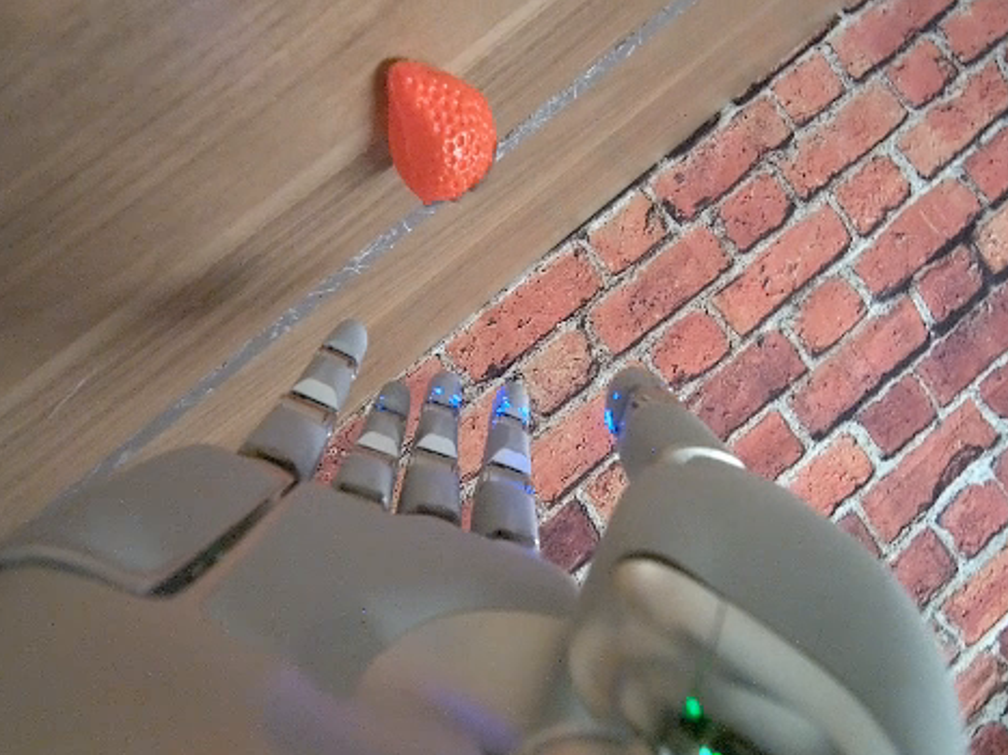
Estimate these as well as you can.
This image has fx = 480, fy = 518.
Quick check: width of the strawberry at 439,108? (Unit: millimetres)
39 millimetres
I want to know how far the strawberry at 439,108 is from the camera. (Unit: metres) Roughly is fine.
0.17 metres
